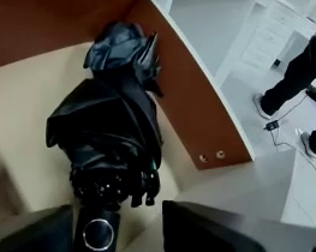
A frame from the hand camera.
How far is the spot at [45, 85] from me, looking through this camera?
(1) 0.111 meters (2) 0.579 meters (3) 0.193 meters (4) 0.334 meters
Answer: 3
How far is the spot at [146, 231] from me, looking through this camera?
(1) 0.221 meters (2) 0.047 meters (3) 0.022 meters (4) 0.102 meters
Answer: 1
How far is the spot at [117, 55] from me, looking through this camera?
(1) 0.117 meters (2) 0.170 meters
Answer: 2
